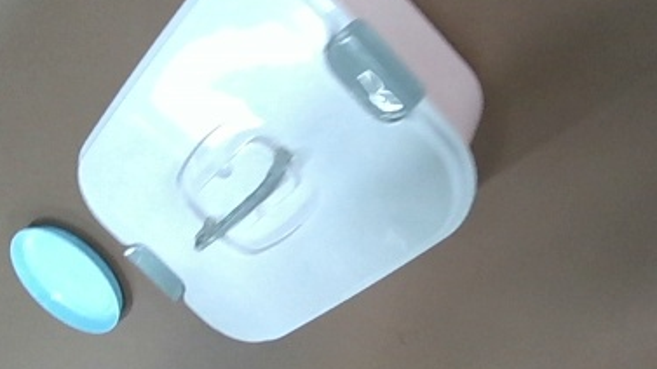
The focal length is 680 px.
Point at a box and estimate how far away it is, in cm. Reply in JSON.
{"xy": [345, 237], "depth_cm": 50.7}
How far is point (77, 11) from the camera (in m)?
0.691
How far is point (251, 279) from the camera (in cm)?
57.6
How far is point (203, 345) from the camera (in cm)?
93.8
